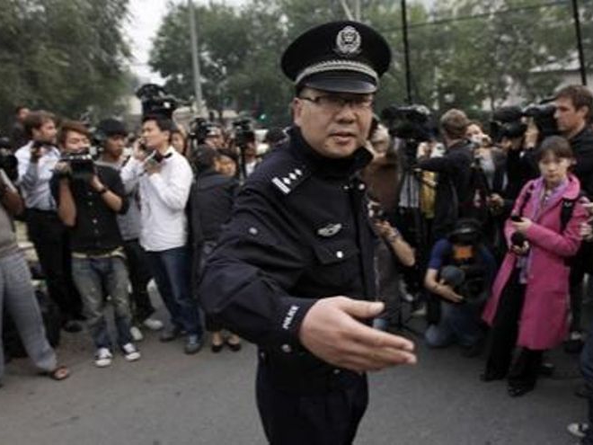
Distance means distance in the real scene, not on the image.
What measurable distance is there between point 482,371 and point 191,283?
2336 mm

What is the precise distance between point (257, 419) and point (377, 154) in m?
2.28

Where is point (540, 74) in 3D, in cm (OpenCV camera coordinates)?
(1119, -680, 2595)

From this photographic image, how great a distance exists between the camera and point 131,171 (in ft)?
15.1

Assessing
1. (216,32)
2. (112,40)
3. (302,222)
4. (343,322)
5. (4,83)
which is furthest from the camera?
(216,32)

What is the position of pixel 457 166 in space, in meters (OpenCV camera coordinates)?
(1.19, -0.41, 4.19)

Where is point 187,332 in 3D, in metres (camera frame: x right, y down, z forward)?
(-0.90, 0.91, 4.79)

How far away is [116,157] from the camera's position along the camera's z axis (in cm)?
478

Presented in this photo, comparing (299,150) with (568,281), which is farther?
(568,281)

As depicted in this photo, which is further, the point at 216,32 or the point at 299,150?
the point at 216,32

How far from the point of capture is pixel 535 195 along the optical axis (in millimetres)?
3532

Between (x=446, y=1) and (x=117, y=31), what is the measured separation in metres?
21.3

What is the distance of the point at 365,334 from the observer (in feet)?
3.45

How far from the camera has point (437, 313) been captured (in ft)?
15.0

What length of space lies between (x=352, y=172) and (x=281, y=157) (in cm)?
22

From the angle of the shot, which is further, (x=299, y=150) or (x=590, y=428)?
(x=590, y=428)

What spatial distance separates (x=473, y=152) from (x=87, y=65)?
574 inches

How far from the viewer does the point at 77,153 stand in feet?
13.8

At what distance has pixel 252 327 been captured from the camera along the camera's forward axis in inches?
49.1

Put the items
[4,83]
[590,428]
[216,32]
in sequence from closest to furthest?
[590,428] → [4,83] → [216,32]

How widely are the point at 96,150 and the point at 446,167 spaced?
3037mm

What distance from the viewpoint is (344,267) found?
5.46 ft

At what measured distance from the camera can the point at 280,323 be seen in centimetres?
121
